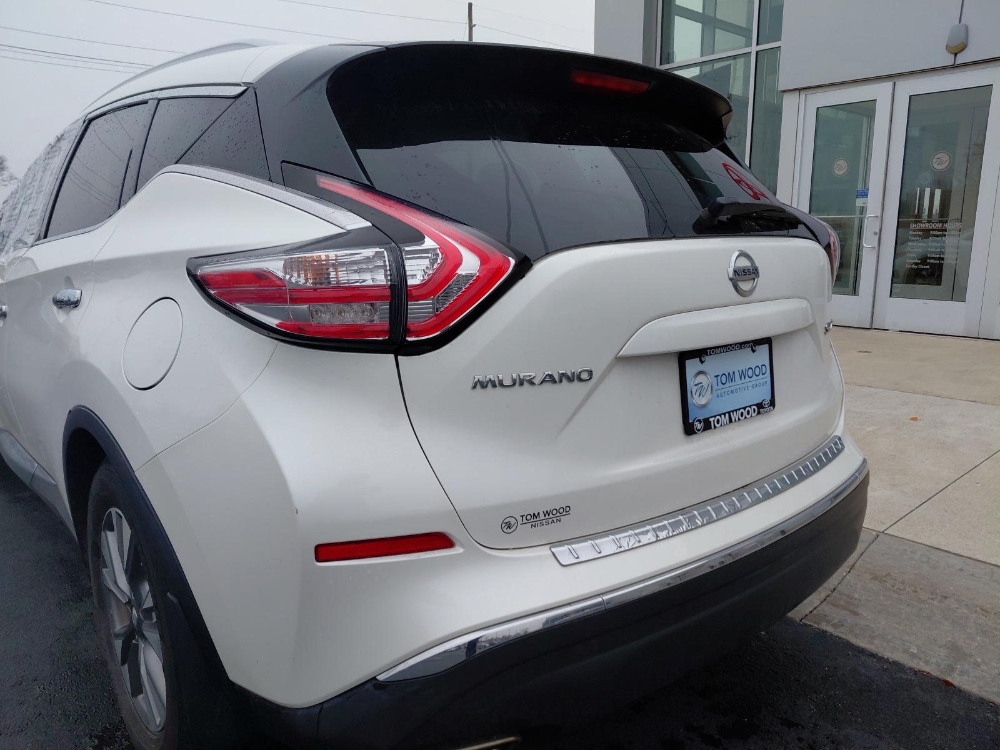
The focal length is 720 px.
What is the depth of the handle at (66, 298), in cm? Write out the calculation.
Edges: (52, 298), (81, 298)
Physical size: about 6.7 cm
Size in pixels = 81 - 52 = 29 px
Distance from the camera = focal length * physical size / size in pixels = 720 * 6.7 / 29 = 166.3 cm
